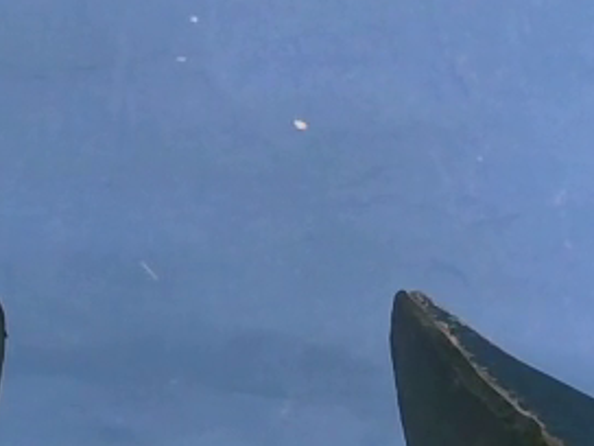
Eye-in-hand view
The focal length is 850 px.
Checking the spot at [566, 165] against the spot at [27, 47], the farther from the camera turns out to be the spot at [566, 165].
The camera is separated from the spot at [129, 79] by 10.3 inches.
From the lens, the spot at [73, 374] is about 10.6 inches away.
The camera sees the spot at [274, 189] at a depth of 11.0 inches.
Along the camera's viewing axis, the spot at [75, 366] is 10.6 inches out.
